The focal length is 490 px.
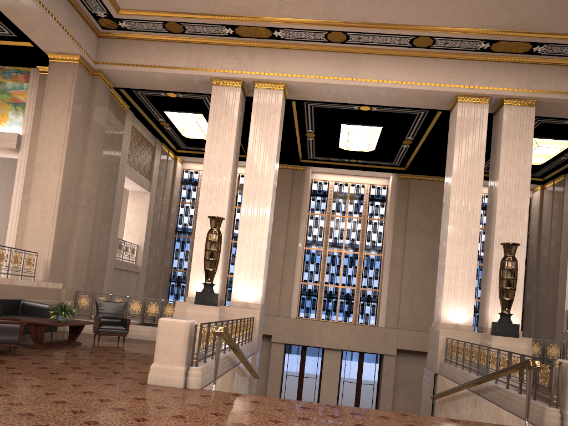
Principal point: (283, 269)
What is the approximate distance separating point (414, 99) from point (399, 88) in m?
0.69

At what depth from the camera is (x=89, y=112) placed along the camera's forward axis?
11.9m

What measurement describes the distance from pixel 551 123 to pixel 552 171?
431 cm

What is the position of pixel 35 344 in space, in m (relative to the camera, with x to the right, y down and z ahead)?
(-4.08, 1.24, 8.03)

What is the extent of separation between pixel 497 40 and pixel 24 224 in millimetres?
11586

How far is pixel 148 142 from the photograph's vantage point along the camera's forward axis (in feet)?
53.0

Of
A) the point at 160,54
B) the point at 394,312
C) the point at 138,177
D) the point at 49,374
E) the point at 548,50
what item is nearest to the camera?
the point at 49,374

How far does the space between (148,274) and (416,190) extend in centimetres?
1010

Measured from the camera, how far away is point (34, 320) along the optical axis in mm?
8085

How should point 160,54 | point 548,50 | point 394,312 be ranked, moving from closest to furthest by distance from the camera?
point 548,50 < point 160,54 < point 394,312

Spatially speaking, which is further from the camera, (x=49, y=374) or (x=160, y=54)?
(x=160, y=54)

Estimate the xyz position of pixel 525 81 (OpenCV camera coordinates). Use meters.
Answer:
(5.46, -4.24, 11.04)

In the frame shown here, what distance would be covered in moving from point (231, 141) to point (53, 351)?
20.5ft

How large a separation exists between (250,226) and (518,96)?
6.76 metres

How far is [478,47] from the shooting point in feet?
35.6

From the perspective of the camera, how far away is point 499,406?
22.9 feet

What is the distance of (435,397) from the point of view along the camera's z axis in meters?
9.78

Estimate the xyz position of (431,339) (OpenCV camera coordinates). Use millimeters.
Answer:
(3415, 1625, 11331)

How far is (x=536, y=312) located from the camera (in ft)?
56.3

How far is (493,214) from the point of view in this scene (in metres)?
11.2

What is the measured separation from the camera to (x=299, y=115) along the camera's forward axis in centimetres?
1383

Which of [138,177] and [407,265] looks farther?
[407,265]

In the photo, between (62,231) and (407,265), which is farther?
(407,265)
